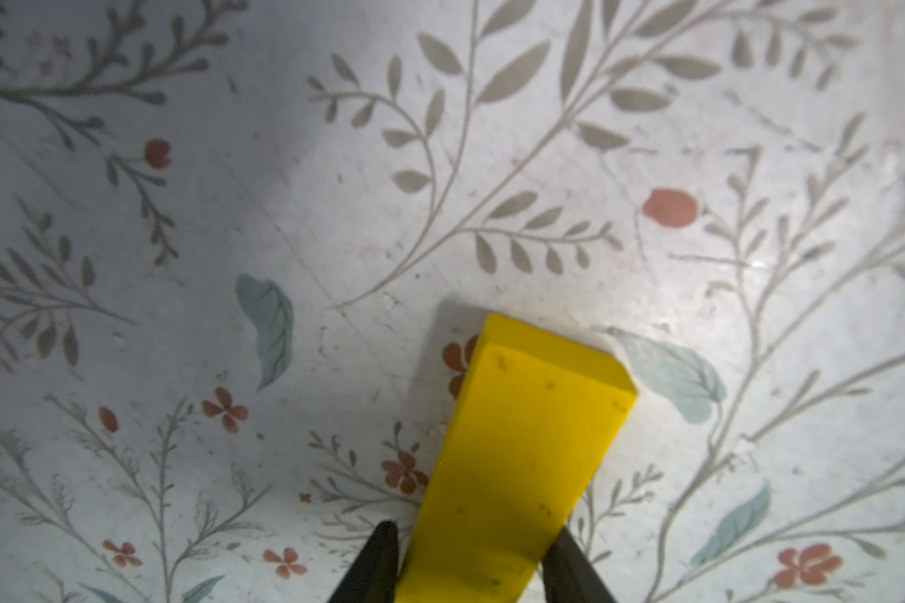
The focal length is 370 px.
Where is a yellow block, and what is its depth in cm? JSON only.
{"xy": [546, 395], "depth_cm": 6.7}
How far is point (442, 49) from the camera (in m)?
0.060
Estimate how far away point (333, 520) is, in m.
0.106
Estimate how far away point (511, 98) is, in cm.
6.2
